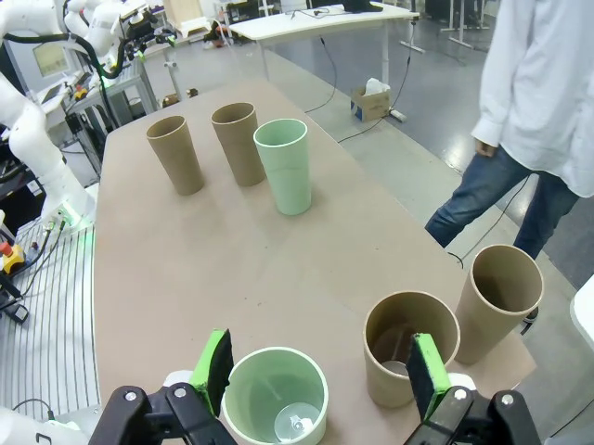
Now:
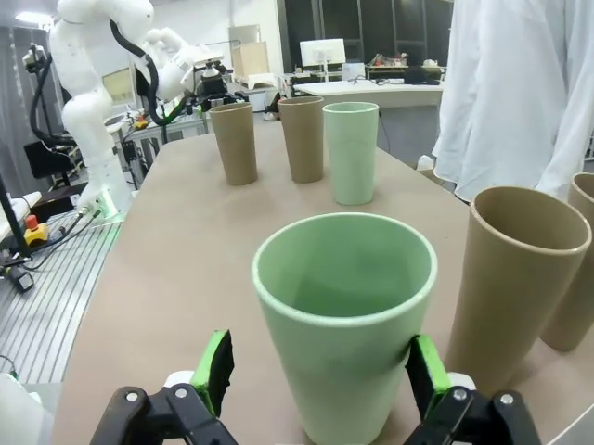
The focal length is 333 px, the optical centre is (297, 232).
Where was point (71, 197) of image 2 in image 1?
[29, 184]
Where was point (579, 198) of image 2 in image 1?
[470, 287]
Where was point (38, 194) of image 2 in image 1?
[2, 212]
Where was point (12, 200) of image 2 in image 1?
out of view
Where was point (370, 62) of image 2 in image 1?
out of view
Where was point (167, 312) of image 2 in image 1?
[161, 353]
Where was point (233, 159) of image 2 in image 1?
[179, 175]
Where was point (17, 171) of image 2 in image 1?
out of view
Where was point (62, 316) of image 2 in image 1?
[65, 341]
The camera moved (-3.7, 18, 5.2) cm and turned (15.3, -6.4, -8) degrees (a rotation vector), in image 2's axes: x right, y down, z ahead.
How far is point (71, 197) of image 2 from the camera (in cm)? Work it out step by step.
Match in image 1: (29, 184)
Lens distortion: too large to triangulate
Depth by eye ≈ 197.2 cm
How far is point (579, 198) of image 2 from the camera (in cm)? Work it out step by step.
Match in image 1: (470, 287)
Lens distortion: too large to triangulate
Depth by eye ≈ 19.7 cm
